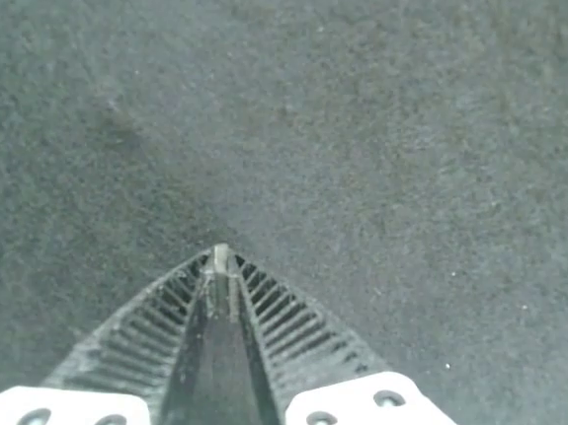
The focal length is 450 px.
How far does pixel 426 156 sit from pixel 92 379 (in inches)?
3.95

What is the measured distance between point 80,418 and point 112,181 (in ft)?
0.246

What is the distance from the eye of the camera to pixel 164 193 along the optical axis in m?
0.130

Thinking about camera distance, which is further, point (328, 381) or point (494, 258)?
point (494, 258)

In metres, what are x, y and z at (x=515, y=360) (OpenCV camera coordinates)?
(0.065, 0.042, 0.131)

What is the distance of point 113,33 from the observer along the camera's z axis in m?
0.128

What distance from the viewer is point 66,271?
13.0cm

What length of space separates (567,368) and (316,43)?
0.116 m

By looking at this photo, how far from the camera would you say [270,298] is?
0.349ft

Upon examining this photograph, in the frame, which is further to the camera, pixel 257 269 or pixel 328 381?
pixel 257 269

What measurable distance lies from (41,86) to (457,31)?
0.121m

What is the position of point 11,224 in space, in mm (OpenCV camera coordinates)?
(-81, 4, 130)

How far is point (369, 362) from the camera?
0.291ft

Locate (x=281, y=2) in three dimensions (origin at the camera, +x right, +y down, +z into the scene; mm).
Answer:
(-1, -60, 128)

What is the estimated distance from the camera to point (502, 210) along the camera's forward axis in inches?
5.10

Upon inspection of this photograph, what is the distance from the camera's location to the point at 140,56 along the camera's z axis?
5.06 inches

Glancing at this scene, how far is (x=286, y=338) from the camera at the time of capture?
0.095 meters

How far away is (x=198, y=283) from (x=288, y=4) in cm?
8.3

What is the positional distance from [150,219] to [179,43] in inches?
2.04

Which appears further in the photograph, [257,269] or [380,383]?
[257,269]

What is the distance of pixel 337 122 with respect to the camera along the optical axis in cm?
12.9
